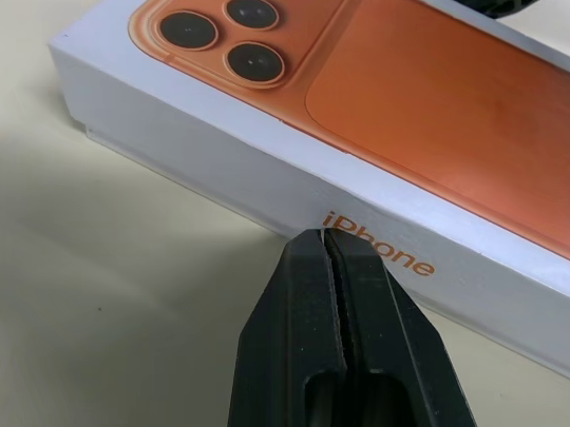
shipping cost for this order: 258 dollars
- please estimate depth for the white box located at (263,178)
Round it.
- I'd say 4 inches.
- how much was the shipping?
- 258 dollars
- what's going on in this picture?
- a black gripper is right up against a white iphone box with an orange phone pictured on top, lying on a pale surface.
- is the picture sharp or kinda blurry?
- a bit soft and blurry
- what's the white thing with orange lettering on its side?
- it's an iphone box.
